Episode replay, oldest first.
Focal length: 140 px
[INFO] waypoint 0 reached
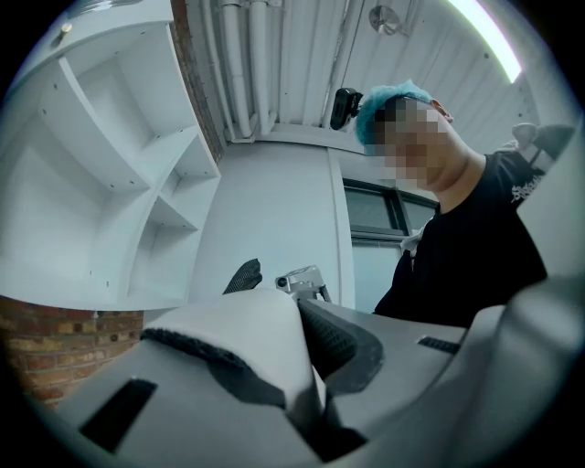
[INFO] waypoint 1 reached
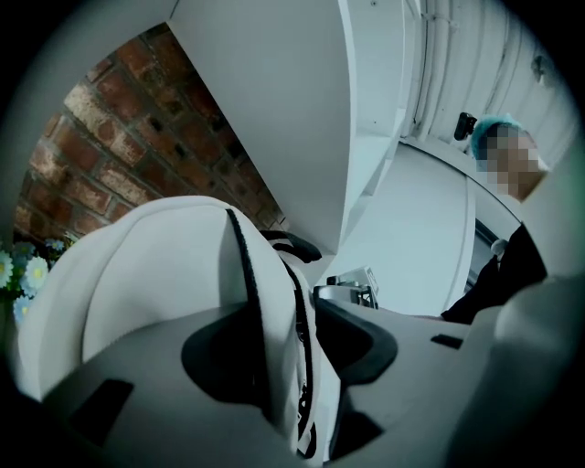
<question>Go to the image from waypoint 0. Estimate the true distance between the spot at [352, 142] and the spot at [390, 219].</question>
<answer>41.8 inches</answer>
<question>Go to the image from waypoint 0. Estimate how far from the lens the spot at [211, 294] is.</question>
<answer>The camera is 28.4 inches from the spot at [211, 294].</answer>
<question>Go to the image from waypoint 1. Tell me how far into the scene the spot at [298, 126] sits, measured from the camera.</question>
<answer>About 5.7 inches.</answer>
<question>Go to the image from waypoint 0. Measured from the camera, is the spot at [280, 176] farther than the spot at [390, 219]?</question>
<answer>No</answer>
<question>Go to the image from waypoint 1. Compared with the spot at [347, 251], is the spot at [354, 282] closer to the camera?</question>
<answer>Yes</answer>
